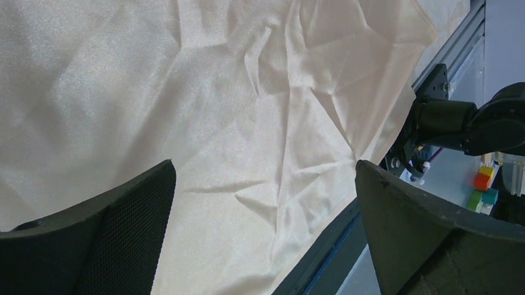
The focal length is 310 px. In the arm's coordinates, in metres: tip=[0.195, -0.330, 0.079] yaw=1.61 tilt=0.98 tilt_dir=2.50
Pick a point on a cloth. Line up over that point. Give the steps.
Cloth: pixel (225, 64)
Where the gripper would land: (194, 145)
Error right in the picture ≈ 0.024 m
Error up in the picture ≈ 0.051 m
Picture right, in the arm's axes = (cos(yaw), sin(yaw)) = (cos(1.61), sin(1.61)) = (-0.039, 0.999)
Picture up, in the arm's axes = (-sin(yaw), cos(yaw)) = (-0.999, -0.039)
Move = error right × picture right + error up × picture up = 0.024 × (-0.039, 0.999) + 0.051 × (-0.999, -0.039) = (-0.052, 0.022) m
New position = tip + move = (0.195, -0.330) + (-0.052, 0.022) = (0.143, -0.308) m
Distance to move = √((-0.052)² + 0.022²) = 0.056 m
Lined up already (within 0.02 m)? 0.056 ≥ 0.02, so no
